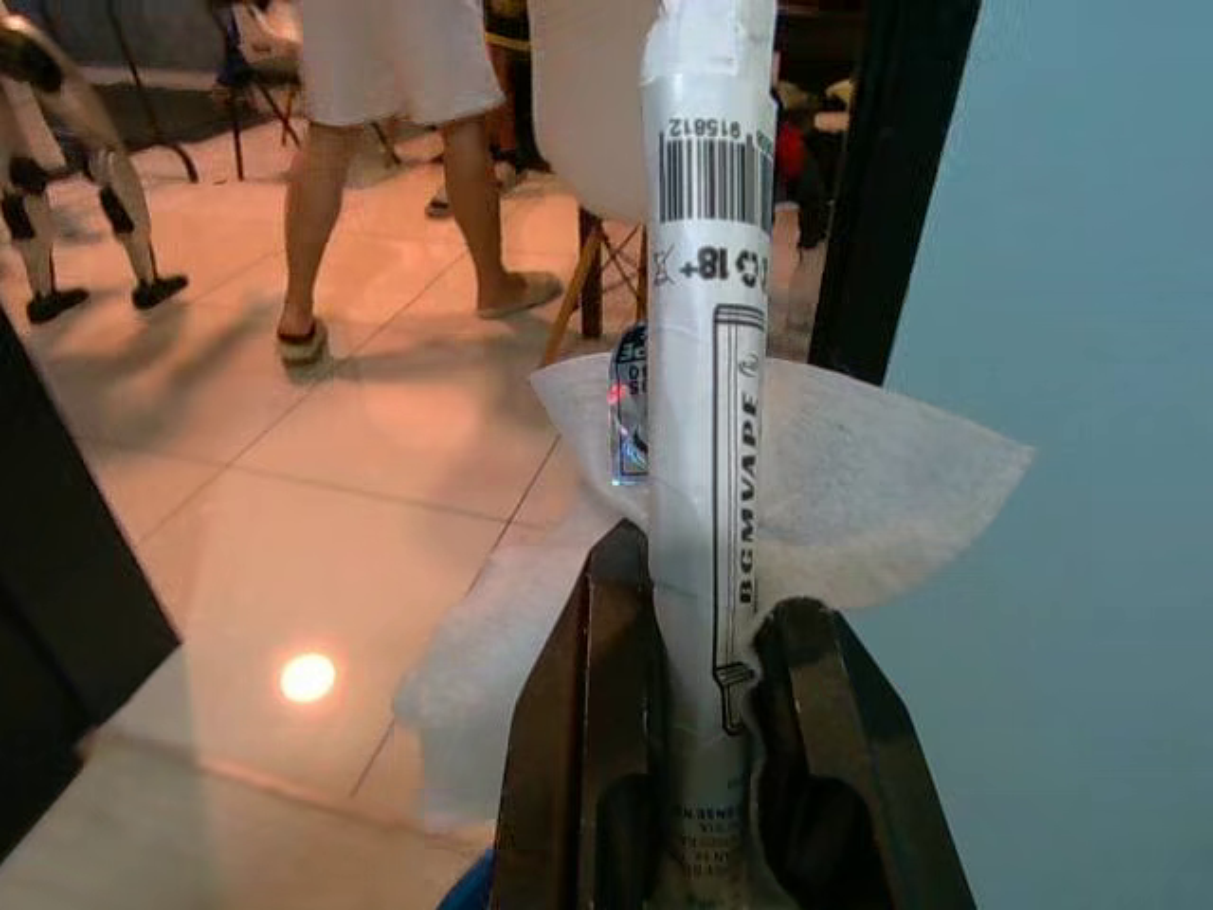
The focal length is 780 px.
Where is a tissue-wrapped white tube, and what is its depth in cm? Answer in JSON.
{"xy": [709, 109], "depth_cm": 7.3}
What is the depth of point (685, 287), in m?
0.074
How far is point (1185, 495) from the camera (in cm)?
34.8
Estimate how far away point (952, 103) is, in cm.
28.1
